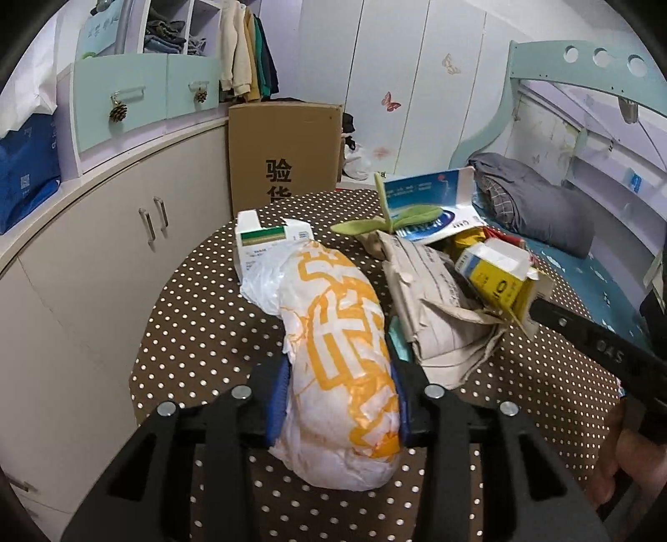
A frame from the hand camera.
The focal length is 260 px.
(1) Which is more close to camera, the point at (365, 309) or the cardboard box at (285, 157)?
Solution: The point at (365, 309)
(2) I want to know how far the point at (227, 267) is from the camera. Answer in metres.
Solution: 0.245 m
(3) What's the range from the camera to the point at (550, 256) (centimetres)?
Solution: 100.1 cm
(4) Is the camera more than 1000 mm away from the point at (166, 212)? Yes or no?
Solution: No
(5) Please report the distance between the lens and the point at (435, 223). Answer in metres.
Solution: 0.268 m
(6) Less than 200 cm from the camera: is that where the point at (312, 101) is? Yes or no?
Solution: Yes
